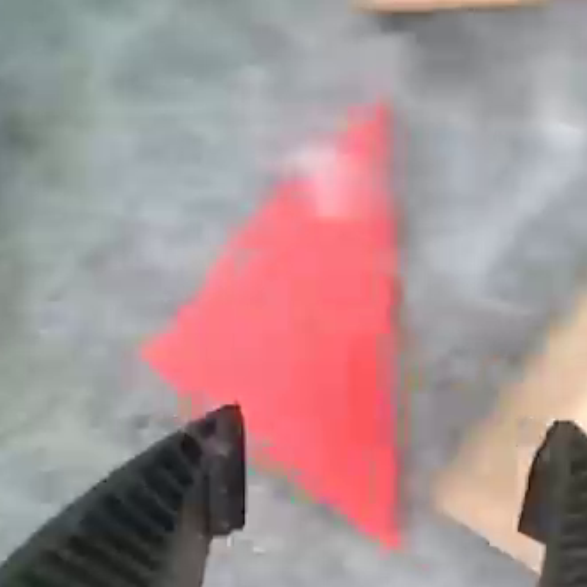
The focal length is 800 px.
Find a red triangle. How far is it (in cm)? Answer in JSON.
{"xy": [284, 336], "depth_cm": 16.6}
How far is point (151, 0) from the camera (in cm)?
15.1
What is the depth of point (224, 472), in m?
0.115
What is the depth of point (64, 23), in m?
0.151
